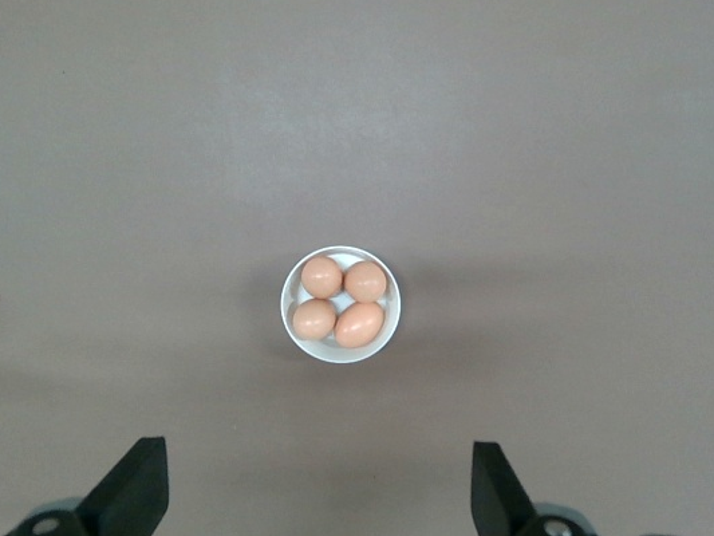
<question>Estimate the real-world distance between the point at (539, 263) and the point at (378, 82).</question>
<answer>10.1 in</answer>
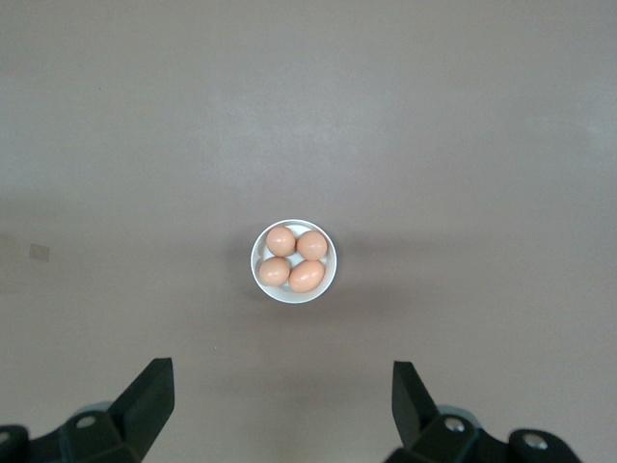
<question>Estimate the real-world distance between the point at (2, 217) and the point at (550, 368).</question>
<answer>34.6 in</answer>
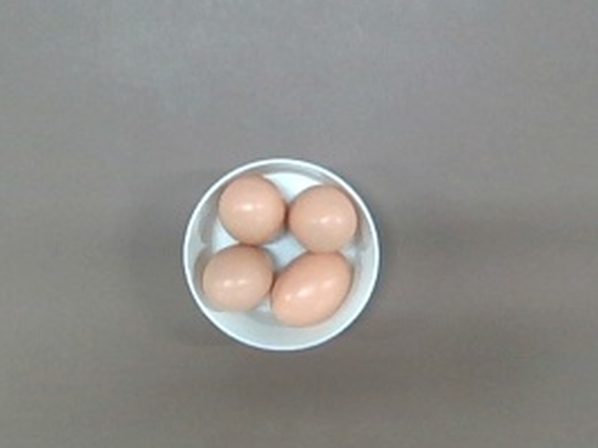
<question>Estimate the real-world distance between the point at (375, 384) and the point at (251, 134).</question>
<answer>7.4 in</answer>
